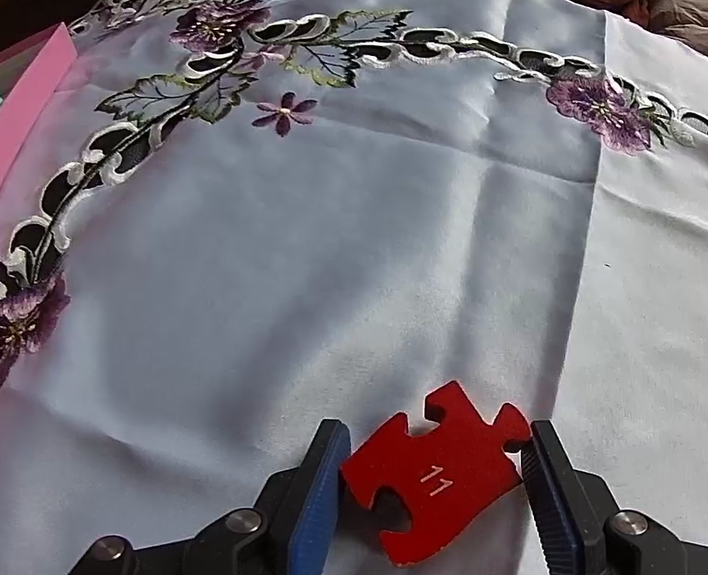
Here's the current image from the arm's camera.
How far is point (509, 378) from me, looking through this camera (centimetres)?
Around 13.4 centimetres.
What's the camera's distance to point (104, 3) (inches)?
Around 11.9 inches.
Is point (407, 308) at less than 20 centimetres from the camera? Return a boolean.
True
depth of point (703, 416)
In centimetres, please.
Around 12.2 centimetres.
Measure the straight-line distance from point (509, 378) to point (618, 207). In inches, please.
Around 3.7 inches.
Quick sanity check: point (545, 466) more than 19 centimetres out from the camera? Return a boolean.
False
